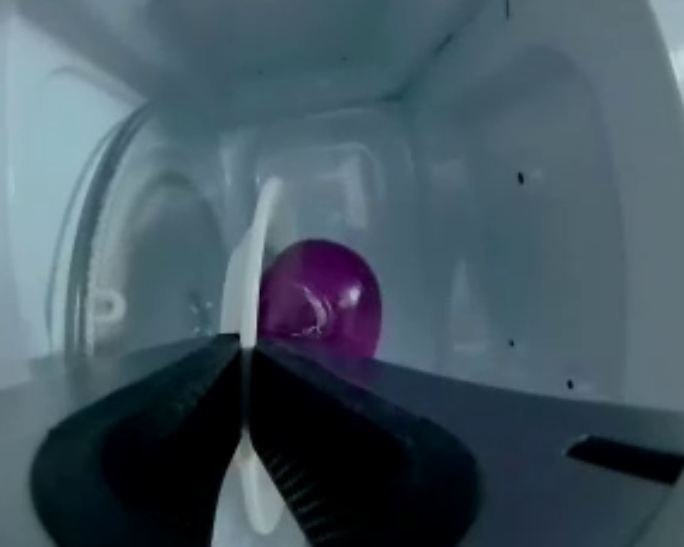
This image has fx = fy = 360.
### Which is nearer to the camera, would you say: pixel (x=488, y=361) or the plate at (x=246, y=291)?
In the depth comparison of pixel (x=488, y=361) and the plate at (x=246, y=291), the closer one is the plate at (x=246, y=291).

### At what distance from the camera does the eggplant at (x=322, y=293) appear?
The distance between the lens and the eggplant at (x=322, y=293) is 12.4 cm.

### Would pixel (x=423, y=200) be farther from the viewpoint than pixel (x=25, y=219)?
Yes.

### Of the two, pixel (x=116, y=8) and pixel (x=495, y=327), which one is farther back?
Looking at pixel (x=116, y=8) and pixel (x=495, y=327), the one further back is pixel (x=495, y=327).

